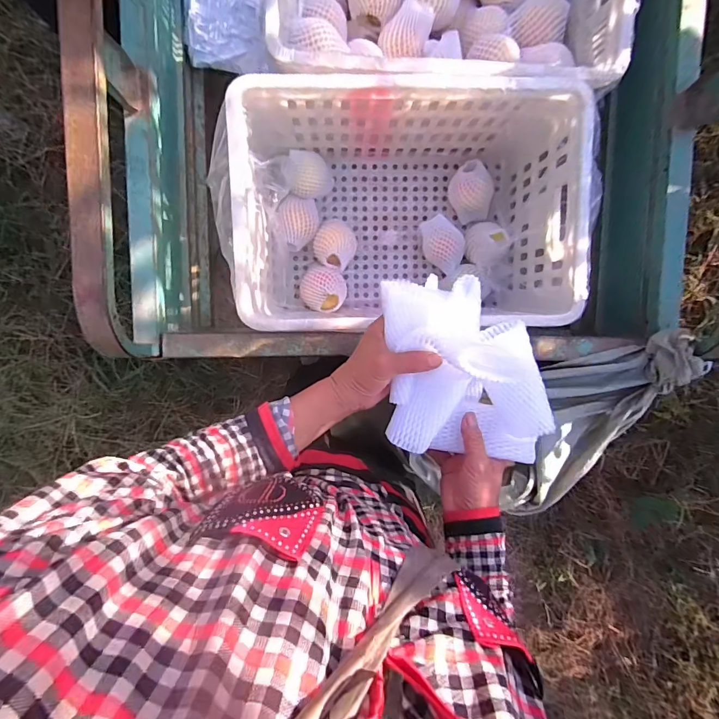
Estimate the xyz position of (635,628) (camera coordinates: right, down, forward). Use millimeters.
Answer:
(974, 949, 1477)

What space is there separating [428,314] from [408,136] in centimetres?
52.5

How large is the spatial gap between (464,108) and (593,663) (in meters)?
1.831

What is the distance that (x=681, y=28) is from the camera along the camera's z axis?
645mm

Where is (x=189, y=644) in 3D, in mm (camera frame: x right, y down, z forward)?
(-78, 130, 191)

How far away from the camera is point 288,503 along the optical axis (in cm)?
29.2

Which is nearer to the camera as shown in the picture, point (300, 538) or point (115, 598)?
point (115, 598)

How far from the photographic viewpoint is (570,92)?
0.617 m

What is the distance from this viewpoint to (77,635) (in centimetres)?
17.3

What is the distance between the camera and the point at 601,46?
2.194ft

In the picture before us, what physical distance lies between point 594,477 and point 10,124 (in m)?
2.075

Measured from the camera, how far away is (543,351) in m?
0.664

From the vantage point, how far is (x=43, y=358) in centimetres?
113.3

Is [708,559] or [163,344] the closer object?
[163,344]

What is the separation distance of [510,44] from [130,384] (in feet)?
3.836

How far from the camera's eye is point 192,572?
9.24 inches

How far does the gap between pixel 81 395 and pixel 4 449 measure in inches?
10.09

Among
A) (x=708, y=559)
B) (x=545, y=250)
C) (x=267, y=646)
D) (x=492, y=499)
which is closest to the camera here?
(x=267, y=646)

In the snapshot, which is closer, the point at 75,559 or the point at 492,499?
the point at 75,559

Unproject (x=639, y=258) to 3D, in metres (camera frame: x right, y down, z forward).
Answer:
(0.497, -0.179, 0.743)

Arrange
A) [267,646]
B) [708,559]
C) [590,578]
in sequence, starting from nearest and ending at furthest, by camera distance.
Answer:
1. [267,646]
2. [708,559]
3. [590,578]

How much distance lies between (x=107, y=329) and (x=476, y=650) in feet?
1.680

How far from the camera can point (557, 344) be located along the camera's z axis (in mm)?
667
